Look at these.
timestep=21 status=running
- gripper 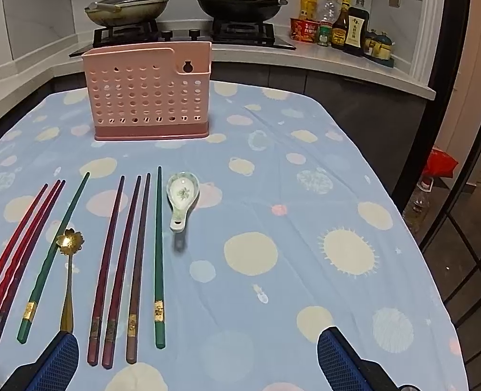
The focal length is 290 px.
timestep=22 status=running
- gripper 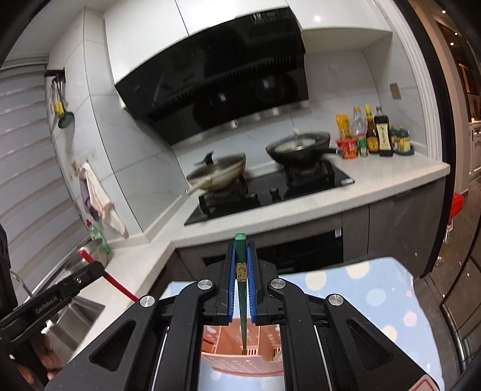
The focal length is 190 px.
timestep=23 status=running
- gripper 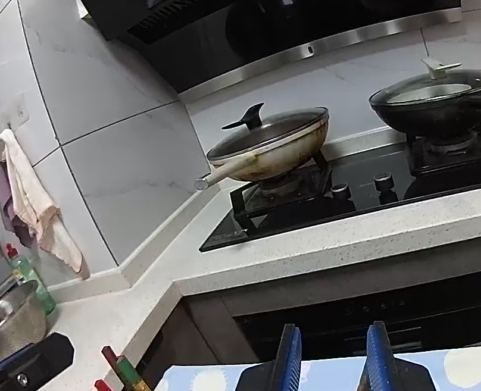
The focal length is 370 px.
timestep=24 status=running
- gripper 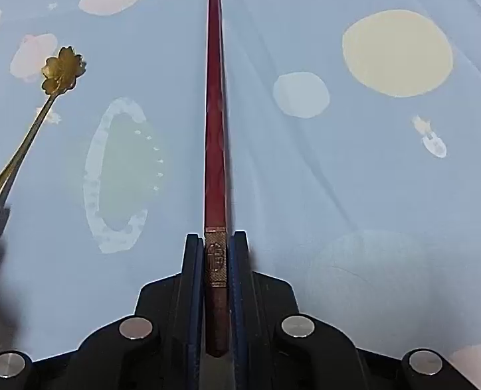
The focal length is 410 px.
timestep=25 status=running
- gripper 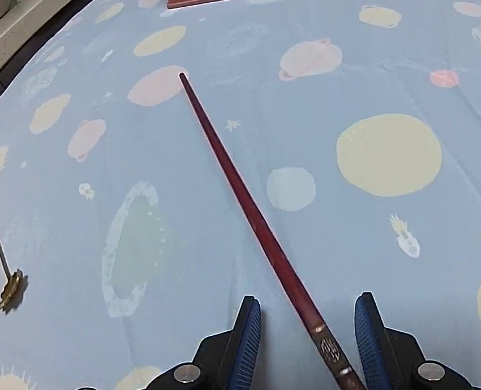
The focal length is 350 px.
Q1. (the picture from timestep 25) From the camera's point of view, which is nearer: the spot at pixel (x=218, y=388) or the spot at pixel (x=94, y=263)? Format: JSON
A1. {"answer": "spot at pixel (x=218, y=388)"}

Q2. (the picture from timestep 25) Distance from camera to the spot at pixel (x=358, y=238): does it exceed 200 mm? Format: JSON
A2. {"answer": false}

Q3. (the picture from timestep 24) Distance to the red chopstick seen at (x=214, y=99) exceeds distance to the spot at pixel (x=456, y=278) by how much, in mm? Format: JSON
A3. {"answer_mm": 38}

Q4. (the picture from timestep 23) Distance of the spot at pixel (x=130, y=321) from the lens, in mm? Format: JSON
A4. {"answer_mm": 665}

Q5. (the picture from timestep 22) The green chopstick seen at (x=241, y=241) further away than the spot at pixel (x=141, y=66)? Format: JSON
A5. {"answer": false}

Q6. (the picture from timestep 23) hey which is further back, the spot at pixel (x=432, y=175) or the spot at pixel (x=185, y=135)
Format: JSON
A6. {"answer": "spot at pixel (x=185, y=135)"}

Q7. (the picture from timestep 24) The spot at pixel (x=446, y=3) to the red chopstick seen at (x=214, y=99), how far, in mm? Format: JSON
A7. {"answer_mm": 131}

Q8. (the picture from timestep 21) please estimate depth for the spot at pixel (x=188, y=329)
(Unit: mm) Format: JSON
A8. {"answer_mm": 208}

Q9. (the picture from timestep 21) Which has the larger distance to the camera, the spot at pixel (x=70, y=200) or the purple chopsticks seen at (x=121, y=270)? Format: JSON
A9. {"answer": "spot at pixel (x=70, y=200)"}

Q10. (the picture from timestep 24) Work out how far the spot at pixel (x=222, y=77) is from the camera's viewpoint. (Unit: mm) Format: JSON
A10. {"answer_mm": 177}

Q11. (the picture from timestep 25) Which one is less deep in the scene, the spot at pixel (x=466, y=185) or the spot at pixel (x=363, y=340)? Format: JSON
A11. {"answer": "spot at pixel (x=363, y=340)"}

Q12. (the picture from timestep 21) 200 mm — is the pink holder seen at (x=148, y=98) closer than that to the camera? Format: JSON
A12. {"answer": false}

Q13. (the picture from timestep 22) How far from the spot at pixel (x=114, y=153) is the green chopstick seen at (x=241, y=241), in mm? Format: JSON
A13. {"answer_mm": 829}

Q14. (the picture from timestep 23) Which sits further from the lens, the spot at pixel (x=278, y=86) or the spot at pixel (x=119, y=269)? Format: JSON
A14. {"answer": "spot at pixel (x=278, y=86)"}

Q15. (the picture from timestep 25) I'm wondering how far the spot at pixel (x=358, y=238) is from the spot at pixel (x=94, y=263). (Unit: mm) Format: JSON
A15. {"answer_mm": 129}

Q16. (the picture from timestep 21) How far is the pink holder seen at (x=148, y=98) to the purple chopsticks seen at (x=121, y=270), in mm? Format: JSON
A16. {"answer_mm": 267}

